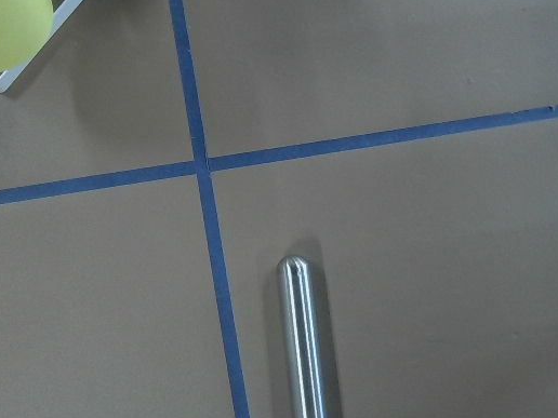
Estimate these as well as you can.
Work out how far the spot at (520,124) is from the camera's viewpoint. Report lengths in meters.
Roughly 0.369 m.
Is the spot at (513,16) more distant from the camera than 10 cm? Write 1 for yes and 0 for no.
1
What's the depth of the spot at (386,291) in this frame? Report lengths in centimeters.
Roughly 36.1 cm.
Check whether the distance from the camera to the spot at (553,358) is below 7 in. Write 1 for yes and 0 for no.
0
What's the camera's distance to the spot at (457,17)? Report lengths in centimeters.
Close to 37.1 cm.
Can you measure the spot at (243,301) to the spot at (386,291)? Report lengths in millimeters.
I'd say 103 mm.
